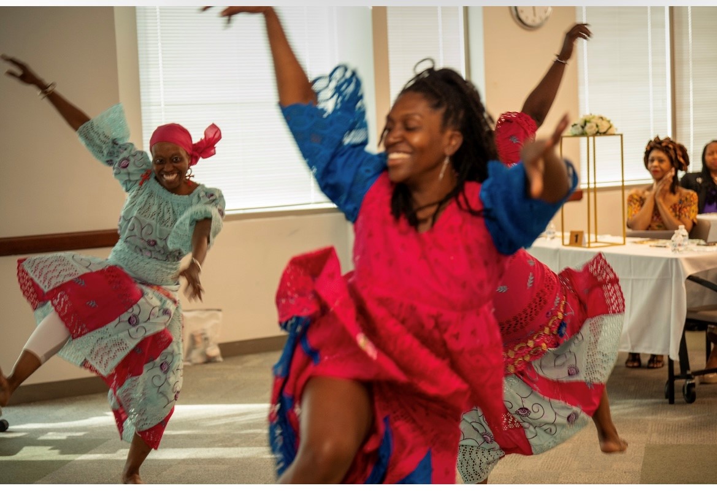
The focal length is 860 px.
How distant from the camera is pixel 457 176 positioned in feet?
6.93

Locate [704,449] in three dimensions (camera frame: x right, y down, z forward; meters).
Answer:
(1.59, 0.94, 3.93)

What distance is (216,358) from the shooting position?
6148 mm

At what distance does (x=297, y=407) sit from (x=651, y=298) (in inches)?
131

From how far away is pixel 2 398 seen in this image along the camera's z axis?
3193mm

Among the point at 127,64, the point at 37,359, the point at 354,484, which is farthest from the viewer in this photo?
the point at 127,64

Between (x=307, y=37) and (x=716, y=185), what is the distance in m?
3.50

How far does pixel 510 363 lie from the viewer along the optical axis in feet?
9.67

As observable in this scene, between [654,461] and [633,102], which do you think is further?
[633,102]

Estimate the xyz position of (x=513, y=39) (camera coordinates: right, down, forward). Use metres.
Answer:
(1.36, -1.82, 7.54)

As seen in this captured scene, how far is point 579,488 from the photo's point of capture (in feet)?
9.14

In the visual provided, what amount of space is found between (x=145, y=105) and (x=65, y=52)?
1072 millimetres

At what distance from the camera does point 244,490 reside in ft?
8.74

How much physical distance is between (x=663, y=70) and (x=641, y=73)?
33cm

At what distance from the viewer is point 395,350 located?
1944 mm

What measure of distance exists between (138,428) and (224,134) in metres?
3.38

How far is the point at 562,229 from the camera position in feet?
17.7

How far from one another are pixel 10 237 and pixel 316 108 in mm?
3762

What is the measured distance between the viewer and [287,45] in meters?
2.17

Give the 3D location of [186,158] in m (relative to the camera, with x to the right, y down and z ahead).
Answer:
(-0.76, -0.39, 3.81)

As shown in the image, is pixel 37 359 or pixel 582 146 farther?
pixel 582 146

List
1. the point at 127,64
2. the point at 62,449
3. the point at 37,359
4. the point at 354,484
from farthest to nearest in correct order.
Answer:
the point at 127,64 > the point at 62,449 > the point at 37,359 > the point at 354,484

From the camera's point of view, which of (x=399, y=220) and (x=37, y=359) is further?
(x=37, y=359)
